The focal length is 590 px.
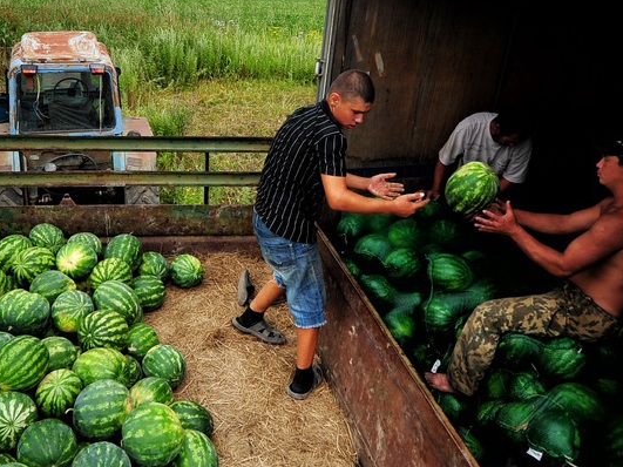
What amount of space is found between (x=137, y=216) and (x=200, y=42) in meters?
8.66

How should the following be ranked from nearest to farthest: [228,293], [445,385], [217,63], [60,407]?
[60,407] < [445,385] < [228,293] < [217,63]

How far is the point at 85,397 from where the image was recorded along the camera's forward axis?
308 cm

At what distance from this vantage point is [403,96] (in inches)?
206

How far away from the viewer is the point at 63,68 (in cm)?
566

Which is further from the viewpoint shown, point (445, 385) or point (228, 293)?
point (228, 293)

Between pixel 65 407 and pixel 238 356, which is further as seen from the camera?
pixel 238 356

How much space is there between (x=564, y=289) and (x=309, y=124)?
5.78 ft

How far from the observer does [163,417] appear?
9.85ft

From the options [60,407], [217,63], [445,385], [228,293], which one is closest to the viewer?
[60,407]

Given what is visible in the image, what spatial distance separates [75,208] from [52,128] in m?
1.56

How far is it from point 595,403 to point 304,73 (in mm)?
10753

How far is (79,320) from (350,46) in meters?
2.90

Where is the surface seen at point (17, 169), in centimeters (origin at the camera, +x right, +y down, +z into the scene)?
(-291, -63, 553)

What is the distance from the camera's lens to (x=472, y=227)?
4587 mm

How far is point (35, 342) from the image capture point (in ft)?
10.9

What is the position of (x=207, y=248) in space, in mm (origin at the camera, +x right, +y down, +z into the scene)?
(-933, 121, 5160)

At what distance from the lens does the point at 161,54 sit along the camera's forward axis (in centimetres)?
1183

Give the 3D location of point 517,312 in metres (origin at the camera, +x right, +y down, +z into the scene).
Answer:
(1.15, 0.44, 3.55)

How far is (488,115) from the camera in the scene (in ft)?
16.6

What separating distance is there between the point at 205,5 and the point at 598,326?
66.7ft

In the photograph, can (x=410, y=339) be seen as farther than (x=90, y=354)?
Yes

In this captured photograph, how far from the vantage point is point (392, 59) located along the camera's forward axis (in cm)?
495
